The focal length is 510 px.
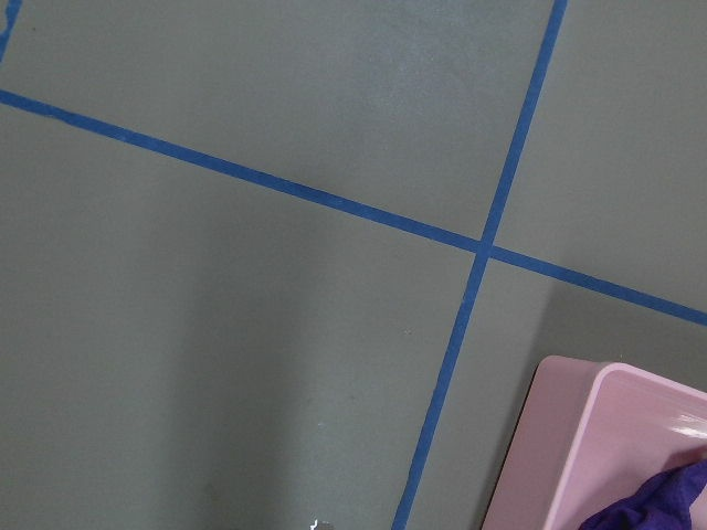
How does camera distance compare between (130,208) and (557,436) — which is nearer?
(557,436)

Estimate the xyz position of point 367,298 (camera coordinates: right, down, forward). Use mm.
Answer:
(10, 27, 390)

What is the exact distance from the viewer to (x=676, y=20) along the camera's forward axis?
40.2 centimetres

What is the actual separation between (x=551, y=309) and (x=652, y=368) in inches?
3.59

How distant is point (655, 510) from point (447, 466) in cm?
14.8

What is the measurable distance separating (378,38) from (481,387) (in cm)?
28.0

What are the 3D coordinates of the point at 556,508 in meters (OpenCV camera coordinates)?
(0.116, 0.141, 0.293)

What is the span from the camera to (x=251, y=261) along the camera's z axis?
0.39m

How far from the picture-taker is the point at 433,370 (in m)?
0.39

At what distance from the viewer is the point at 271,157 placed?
391 millimetres

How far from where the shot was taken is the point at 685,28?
1.318 ft

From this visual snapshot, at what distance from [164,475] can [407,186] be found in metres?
0.29

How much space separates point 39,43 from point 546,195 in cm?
40.6

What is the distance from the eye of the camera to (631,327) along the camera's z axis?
39.6cm

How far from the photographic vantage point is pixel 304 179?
0.39 meters

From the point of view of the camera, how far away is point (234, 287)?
38.8 cm

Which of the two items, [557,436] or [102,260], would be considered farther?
[102,260]

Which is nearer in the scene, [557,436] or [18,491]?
[557,436]

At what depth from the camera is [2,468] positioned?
381mm

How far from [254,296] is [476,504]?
0.23 m

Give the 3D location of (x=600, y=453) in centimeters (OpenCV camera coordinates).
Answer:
(18.8, 14.6, 39.1)
